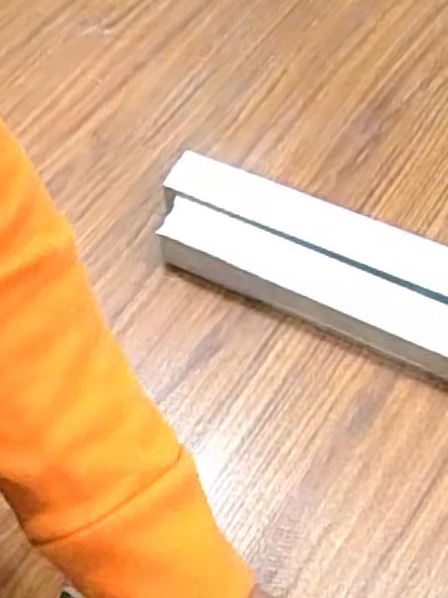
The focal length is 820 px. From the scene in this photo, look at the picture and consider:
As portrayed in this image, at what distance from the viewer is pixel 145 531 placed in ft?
0.886

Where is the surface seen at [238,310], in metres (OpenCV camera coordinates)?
(0.011, 0.008, 0.620)

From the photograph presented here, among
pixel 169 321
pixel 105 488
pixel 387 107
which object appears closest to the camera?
pixel 105 488

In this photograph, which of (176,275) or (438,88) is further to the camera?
(438,88)

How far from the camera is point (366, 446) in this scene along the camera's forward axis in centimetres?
56.7

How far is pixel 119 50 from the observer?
76.3 centimetres

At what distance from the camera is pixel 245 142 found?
0.700 meters

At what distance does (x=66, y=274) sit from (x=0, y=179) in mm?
39

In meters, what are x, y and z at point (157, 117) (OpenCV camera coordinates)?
(-0.058, -0.160, 0.716)

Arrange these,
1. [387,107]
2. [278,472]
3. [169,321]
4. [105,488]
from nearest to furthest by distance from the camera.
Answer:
1. [105,488]
2. [278,472]
3. [169,321]
4. [387,107]

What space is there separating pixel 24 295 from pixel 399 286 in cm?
36.8

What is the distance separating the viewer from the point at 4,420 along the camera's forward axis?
27.2 centimetres

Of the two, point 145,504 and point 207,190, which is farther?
point 207,190

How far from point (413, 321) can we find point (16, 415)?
36.0cm

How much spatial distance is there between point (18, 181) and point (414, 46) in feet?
1.888

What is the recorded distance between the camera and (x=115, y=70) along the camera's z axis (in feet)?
2.433

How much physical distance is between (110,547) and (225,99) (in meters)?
0.526

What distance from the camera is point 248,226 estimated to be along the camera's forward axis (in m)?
0.613

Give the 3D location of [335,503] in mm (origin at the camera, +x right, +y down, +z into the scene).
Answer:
(73, 134, 550)

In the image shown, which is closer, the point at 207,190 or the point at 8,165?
the point at 8,165

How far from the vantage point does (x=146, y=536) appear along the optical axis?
270 mm

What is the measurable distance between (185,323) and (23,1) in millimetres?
401

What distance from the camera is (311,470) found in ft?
1.837
